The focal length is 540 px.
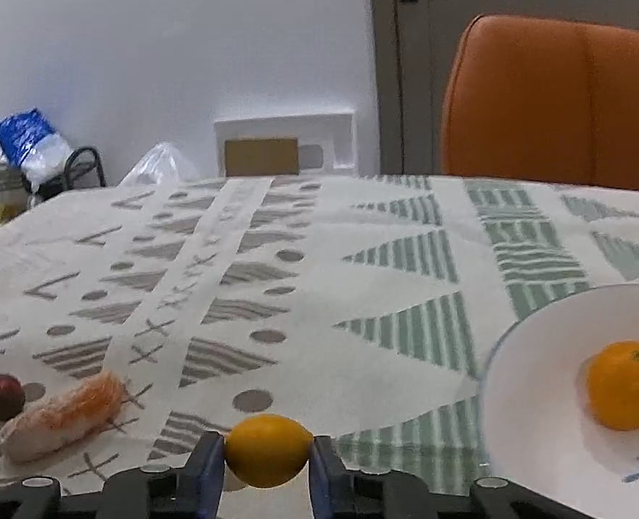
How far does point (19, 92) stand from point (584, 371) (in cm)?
210.9

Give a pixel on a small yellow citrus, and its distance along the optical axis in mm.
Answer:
(270, 451), 126 mm

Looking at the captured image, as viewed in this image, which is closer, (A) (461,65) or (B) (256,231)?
(B) (256,231)

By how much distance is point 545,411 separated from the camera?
202mm

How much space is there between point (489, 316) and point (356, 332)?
77 millimetres

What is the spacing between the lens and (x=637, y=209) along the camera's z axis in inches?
16.55

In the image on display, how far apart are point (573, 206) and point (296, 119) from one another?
1333 millimetres

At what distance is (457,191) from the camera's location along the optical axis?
46.6cm

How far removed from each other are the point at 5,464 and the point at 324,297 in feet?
0.644

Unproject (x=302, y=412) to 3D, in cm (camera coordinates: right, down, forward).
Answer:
(-0.7, 6.8, 23.3)

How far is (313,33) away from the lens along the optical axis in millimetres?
1562

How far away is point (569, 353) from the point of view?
0.221 meters

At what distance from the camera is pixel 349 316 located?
0.298 meters

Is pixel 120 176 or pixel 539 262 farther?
pixel 120 176

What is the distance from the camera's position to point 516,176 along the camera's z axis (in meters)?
0.657

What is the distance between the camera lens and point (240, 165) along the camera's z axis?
5.675ft

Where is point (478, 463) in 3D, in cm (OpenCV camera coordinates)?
(6.5, 8.0, 20.1)

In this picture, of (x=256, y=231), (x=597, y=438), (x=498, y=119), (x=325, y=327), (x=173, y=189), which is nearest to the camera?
(x=597, y=438)
